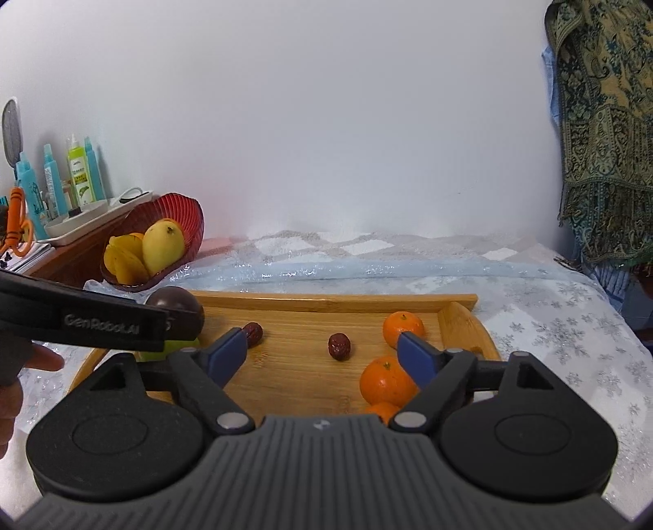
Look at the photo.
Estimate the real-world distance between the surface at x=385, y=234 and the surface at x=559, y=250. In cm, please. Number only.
42.6
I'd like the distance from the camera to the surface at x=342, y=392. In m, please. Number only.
0.228
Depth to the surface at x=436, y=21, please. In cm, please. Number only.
40.7
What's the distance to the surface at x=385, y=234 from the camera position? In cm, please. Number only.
60.8
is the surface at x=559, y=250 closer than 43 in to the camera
Yes.
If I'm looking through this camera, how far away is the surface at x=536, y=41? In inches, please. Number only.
14.5
